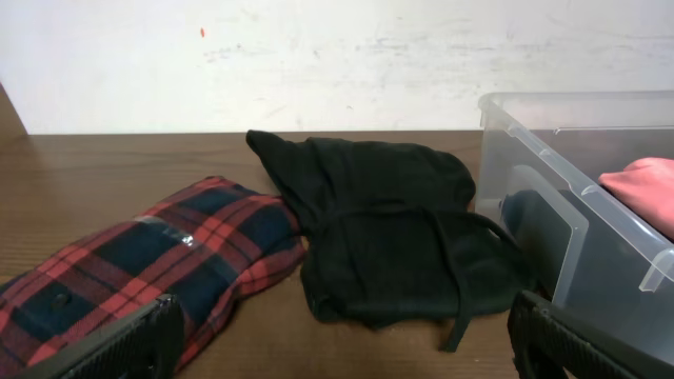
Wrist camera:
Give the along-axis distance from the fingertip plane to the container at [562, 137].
~29.6 centimetres.
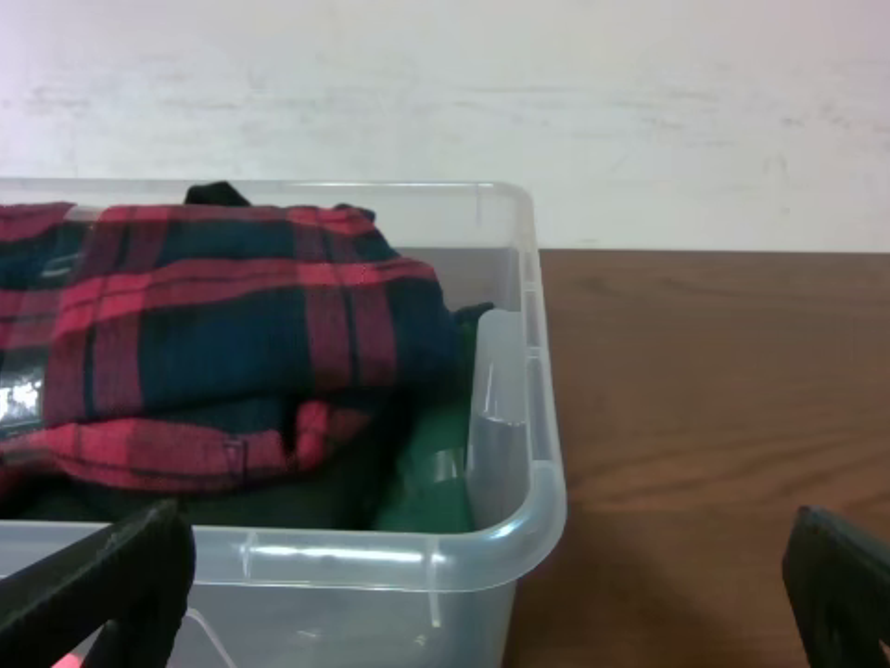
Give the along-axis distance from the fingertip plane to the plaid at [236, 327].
~10.7 centimetres.
